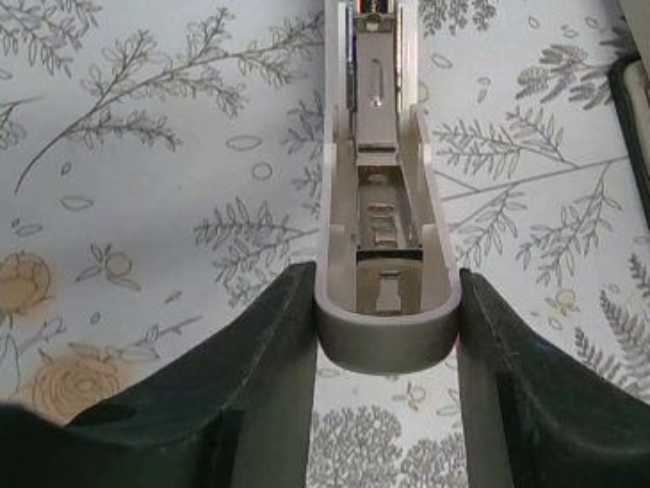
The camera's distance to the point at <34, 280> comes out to 9.1 in.
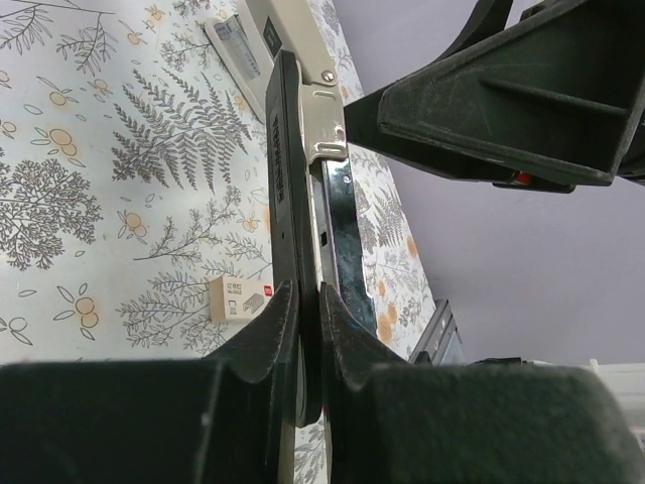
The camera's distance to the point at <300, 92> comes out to 6.8 in.
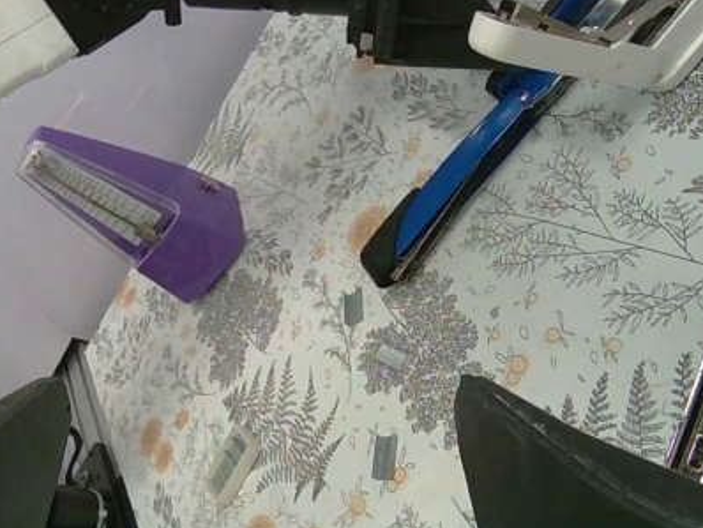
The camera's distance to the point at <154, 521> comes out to 22.8 in.
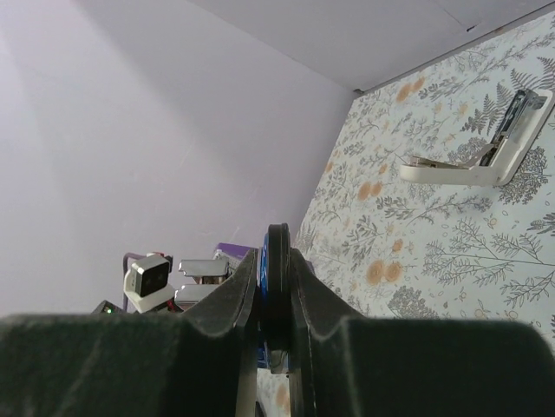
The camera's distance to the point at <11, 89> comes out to 28.3 in.
